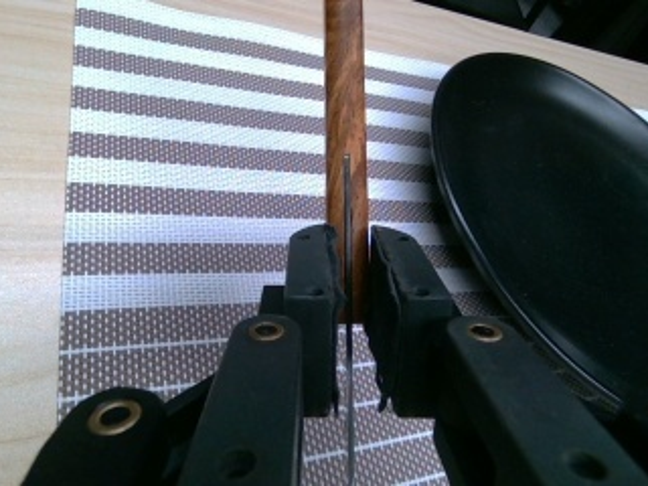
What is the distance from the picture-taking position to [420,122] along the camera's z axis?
236mm

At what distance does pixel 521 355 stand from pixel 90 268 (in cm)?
12.1

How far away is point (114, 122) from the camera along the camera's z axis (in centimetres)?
16.0

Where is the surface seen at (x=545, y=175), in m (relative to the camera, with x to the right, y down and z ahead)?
(0.120, -0.037, 0.239)

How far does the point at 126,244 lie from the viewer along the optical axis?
13.9 cm

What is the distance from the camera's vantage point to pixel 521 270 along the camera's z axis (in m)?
0.194

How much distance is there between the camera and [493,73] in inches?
9.55

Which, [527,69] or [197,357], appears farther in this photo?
[527,69]

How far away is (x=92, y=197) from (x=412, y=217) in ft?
0.419

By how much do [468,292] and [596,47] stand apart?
5.097 feet

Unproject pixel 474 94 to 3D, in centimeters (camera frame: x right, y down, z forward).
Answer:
(8.0, -7.9, 23.4)

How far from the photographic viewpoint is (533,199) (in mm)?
225

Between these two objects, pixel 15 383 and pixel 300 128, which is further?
pixel 300 128

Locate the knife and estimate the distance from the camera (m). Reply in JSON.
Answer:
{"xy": [345, 112], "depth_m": 0.111}

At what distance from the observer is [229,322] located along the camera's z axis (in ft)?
0.460

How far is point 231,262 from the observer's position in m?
0.151

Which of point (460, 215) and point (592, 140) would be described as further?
point (592, 140)

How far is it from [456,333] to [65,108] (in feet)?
0.513
